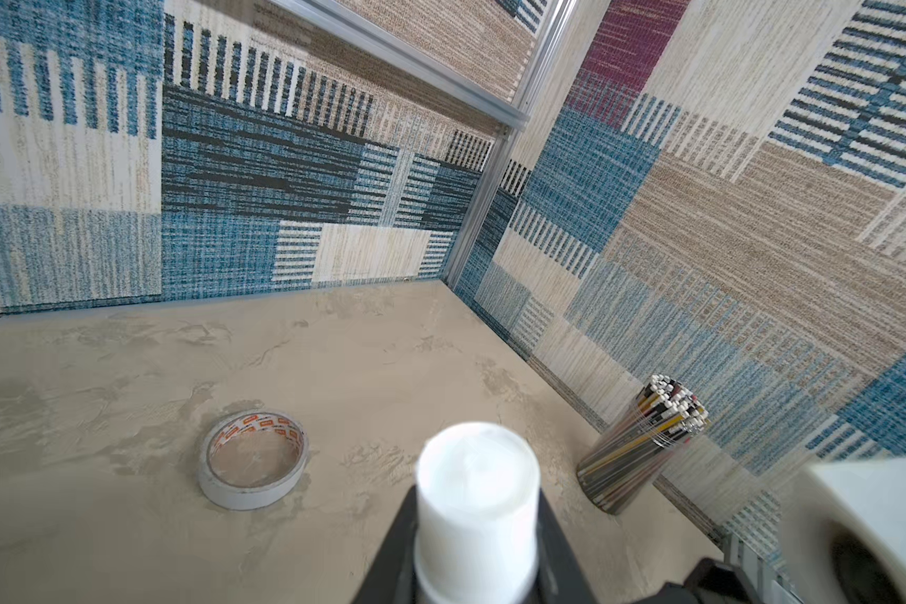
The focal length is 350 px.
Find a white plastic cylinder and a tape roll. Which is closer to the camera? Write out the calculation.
White plastic cylinder: pixel (477, 467), depth ≈ 6.7 cm
Tape roll: pixel (235, 497), depth ≈ 31.2 cm
Depths: 6.7 < 31.2
Answer: white plastic cylinder
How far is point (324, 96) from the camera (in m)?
0.50
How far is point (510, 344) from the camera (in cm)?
84.0
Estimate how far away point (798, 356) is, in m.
0.51
